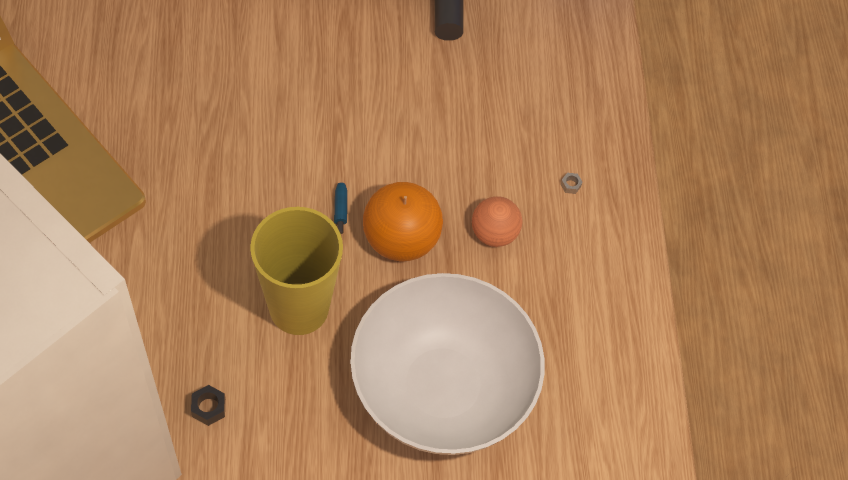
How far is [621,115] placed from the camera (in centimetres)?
123.4

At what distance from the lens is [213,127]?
1200 millimetres

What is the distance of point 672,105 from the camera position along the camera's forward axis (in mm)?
2057

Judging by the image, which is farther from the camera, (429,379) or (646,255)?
(646,255)

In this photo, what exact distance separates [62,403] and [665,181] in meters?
1.34

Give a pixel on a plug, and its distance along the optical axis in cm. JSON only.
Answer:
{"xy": [340, 206], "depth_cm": 115.8}

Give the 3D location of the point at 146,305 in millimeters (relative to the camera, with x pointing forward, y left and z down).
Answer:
(1115, 228, 54)

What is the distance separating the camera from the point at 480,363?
110.5cm

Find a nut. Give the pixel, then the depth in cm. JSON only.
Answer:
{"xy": [203, 396], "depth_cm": 107.2}

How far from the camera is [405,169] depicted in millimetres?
1192

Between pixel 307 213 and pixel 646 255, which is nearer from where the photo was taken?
pixel 307 213

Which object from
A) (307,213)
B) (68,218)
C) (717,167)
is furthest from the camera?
(717,167)

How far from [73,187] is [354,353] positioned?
29.3 cm

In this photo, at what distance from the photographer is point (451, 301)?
1106 millimetres

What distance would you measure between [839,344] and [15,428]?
1381 mm

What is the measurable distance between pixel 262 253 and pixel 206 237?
0.363 ft

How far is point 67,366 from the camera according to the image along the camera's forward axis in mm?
762

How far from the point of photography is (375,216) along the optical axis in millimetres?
1108

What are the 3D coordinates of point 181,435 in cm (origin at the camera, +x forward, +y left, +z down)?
(106.4, 19.0, 15.3)
